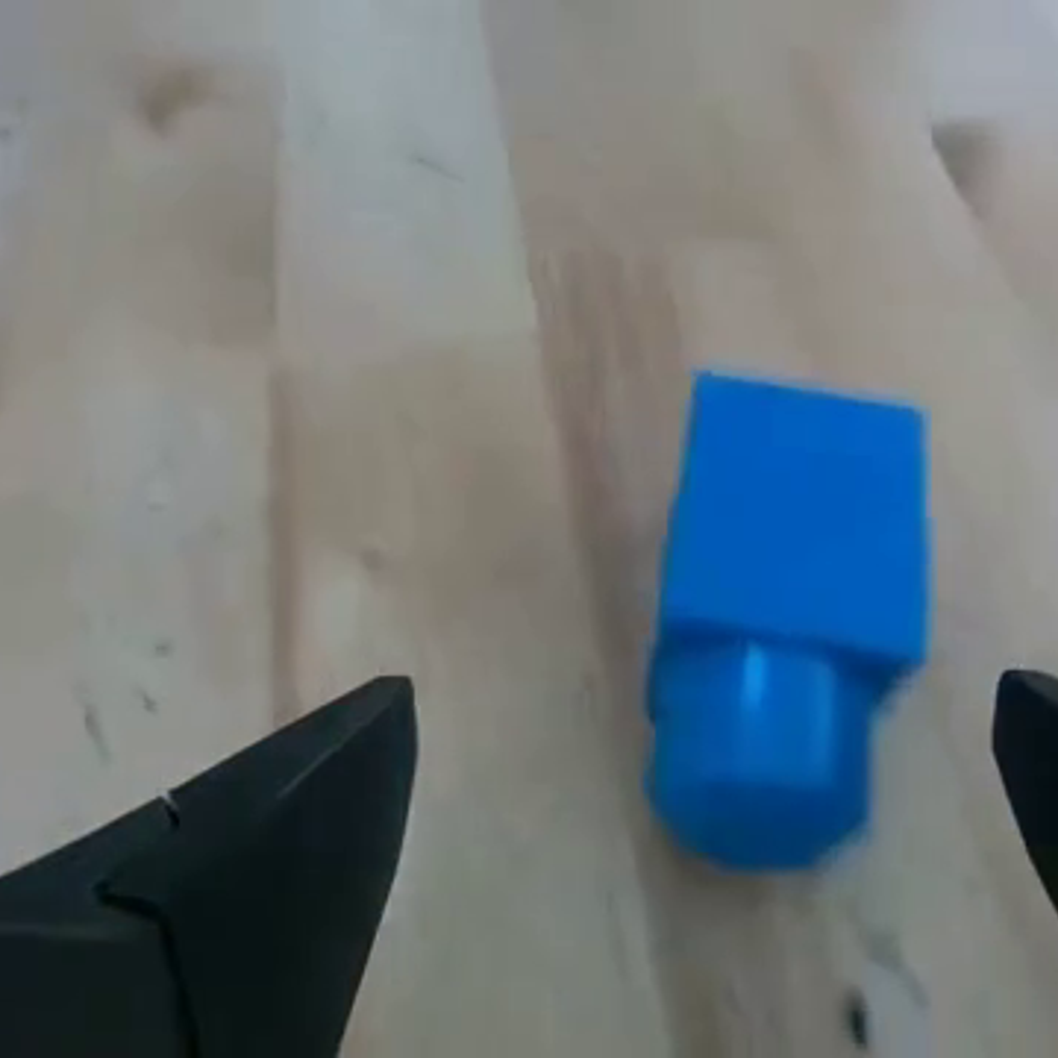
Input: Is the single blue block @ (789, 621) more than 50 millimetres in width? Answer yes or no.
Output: no
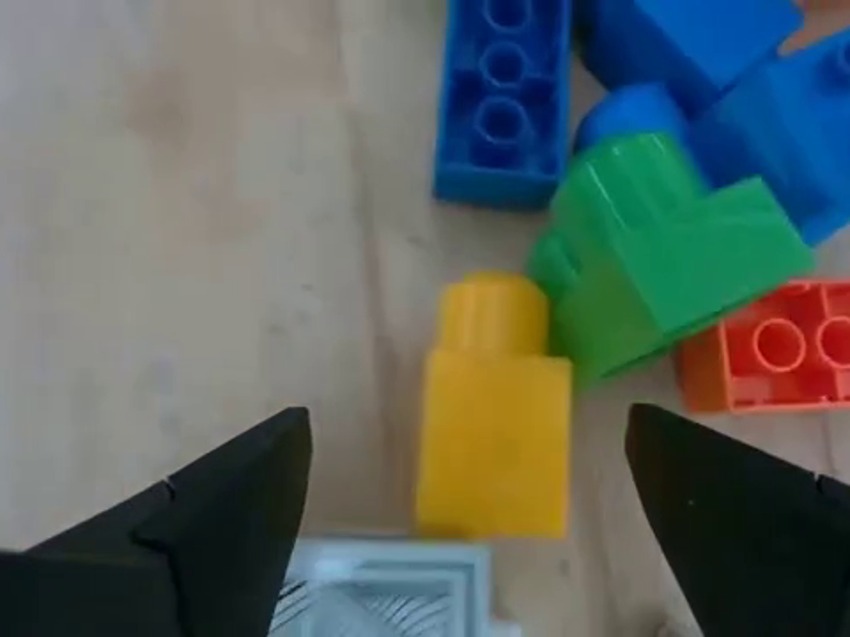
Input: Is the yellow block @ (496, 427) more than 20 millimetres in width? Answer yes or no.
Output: yes
